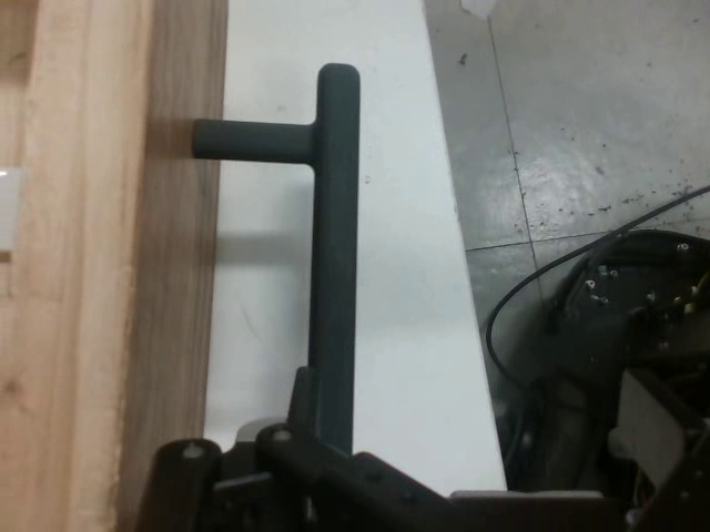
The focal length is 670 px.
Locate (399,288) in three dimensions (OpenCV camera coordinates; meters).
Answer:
(0.019, 0.010, 0.288)

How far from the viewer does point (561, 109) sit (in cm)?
90.3

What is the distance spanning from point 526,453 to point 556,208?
33.1 cm

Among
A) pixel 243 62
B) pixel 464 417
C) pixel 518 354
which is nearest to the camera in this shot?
pixel 464 417

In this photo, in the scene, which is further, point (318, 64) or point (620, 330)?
point (620, 330)

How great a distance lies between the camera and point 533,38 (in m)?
0.921

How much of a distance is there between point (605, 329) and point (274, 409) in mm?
523

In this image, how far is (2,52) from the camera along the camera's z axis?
30.0cm

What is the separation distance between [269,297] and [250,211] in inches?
1.55

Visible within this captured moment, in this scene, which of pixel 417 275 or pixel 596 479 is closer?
pixel 417 275

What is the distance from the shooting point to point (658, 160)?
2.933 ft

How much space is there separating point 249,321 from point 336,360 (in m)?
0.091

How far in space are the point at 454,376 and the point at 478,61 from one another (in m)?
0.720

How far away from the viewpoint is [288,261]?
290 mm

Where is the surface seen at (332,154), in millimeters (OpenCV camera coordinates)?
(-7, -35, 213)

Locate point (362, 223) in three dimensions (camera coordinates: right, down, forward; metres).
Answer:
(0.003, -0.018, 0.293)

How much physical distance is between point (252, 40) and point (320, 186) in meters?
0.128

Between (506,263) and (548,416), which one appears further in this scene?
(506,263)

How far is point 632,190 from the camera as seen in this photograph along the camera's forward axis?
0.884 meters

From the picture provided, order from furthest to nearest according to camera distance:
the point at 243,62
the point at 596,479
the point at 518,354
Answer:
1. the point at 518,354
2. the point at 596,479
3. the point at 243,62

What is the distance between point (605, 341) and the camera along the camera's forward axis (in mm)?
710

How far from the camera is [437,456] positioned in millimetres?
275

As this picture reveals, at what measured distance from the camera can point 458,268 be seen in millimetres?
290
